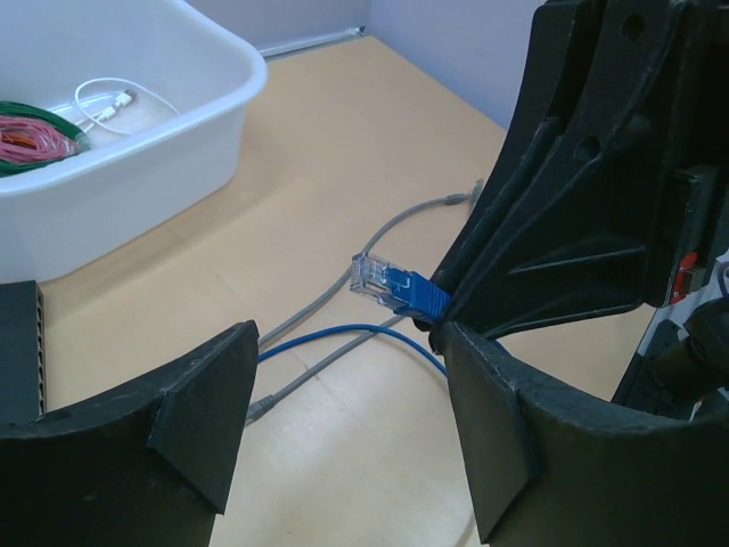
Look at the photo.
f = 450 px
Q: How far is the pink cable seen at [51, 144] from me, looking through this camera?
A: approx. 47.8 cm
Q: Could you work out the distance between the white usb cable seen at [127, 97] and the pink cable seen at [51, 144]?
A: approx. 13.1 cm
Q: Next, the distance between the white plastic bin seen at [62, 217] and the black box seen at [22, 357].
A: approx. 11.4 cm
